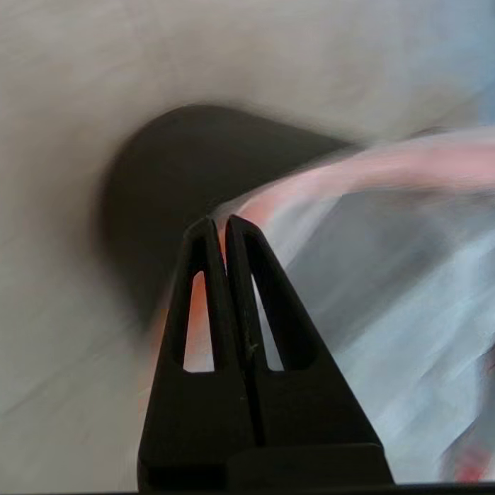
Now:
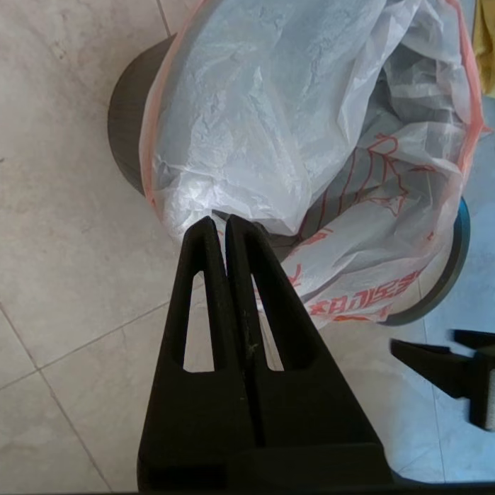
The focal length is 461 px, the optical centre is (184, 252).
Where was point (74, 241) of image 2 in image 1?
out of view
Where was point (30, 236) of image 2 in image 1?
out of view
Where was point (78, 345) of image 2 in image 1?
[9, 401]
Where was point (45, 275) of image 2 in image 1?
out of view
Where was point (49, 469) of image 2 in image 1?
out of view
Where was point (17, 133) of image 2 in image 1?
out of view
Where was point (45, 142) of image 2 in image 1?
out of view
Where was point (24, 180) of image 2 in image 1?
out of view
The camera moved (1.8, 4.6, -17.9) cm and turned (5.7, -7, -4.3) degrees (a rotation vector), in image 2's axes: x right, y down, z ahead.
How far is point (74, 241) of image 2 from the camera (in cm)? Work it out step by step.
Match in image 1: out of view, so can't triangulate
Estimated depth ≈ 55.6 cm
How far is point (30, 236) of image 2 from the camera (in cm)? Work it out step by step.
Match in image 1: out of view, so can't triangulate
Estimated depth ≈ 53.7 cm
